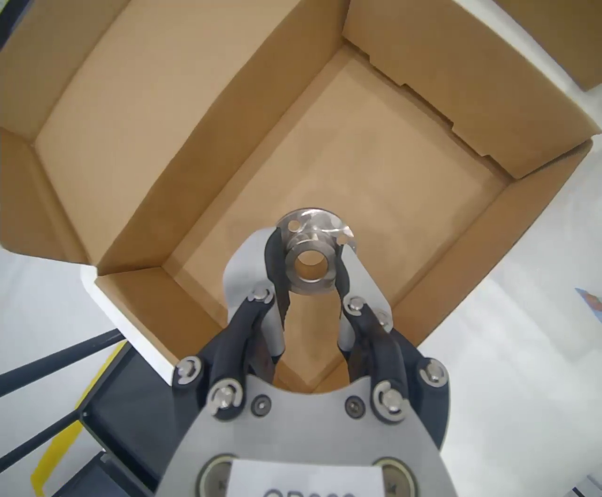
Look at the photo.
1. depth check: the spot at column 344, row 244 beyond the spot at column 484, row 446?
nope
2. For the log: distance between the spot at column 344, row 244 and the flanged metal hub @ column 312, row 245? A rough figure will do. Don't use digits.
eighteen millimetres
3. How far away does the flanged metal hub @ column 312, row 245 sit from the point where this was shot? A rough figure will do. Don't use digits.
one hundred twenty-six millimetres
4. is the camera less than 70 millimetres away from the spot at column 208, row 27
nope
